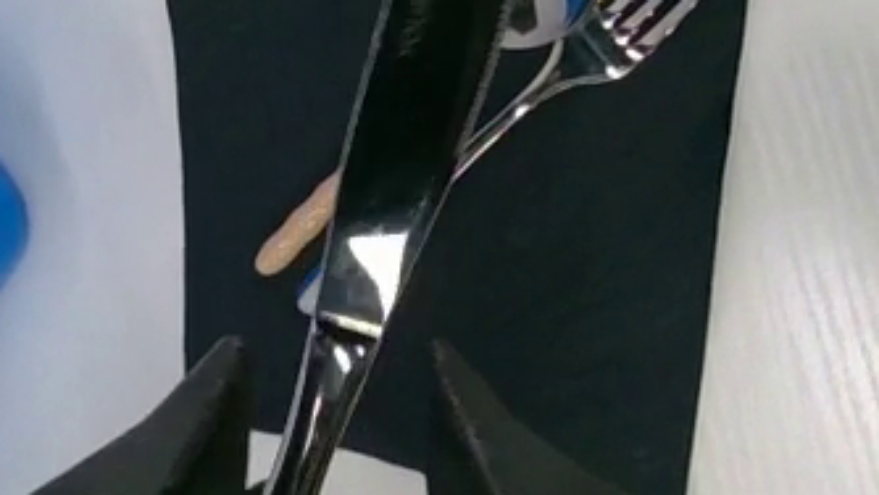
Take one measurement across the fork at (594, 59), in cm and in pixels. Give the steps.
Actual size ≈ 2.1 cm
Endpoints: (566, 32), (617, 81)
Apparent size = √((617 - 566)² + (81 - 32)²) = 71 px
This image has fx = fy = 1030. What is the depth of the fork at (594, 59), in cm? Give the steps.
Depth = focal length · actual size / apparent size = 1030 · 2.1 / 71 = 30.5 cm
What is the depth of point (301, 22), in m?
0.36
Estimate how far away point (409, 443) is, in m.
0.38
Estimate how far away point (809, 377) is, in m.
0.30
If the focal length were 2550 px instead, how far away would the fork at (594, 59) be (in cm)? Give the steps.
Depth = focal length · actual size / apparent size = 2550 · 2.1 / 71 = 75.4 cm
